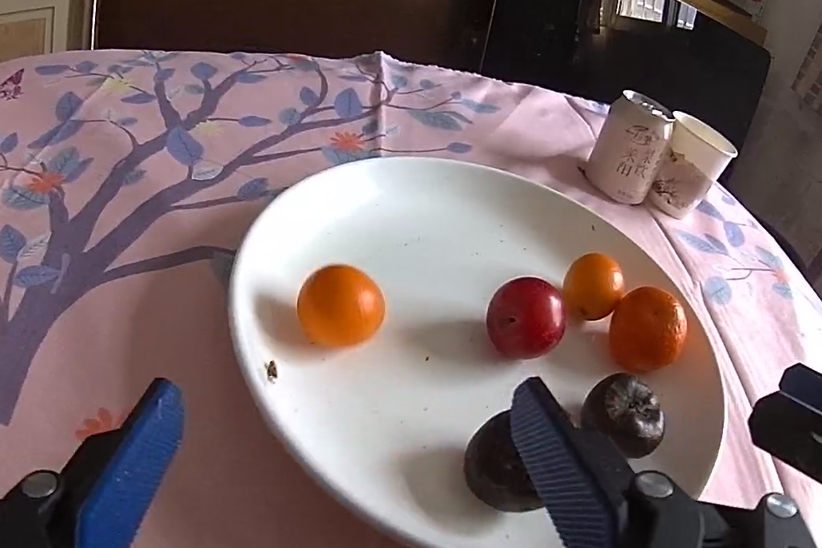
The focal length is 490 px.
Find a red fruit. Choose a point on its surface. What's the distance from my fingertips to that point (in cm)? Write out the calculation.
Where the fingertips would meet: at (345, 386), depth ≈ 13.1 cm
Red fruit: at (523, 313), depth ≈ 21.3 cm
Ahead = object depth − fingertip depth = 21.3 − 13.1 = 8.2 cm
Right of the fingertips ≈ 8.1 cm
Down from the fingertips ≈ -1.0 cm
Total distance = √(ahead² + right² + down²) = √(8.2² + 8.1² + (-1.0)²) = 11.6 cm
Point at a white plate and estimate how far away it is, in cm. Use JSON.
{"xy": [382, 418], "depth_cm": 19.6}
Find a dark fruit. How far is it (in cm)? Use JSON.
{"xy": [621, 407], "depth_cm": 18.5}
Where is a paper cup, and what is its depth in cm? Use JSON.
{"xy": [696, 155], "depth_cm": 34.5}
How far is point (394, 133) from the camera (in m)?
0.400
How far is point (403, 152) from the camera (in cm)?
38.0
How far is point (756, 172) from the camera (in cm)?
113.5
